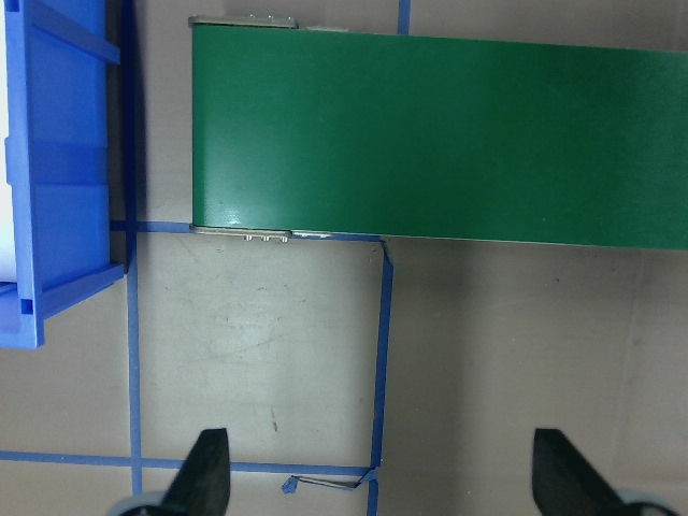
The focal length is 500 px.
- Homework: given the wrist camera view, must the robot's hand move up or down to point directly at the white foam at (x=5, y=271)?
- Up.
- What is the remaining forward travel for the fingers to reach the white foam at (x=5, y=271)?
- 27.8 cm.
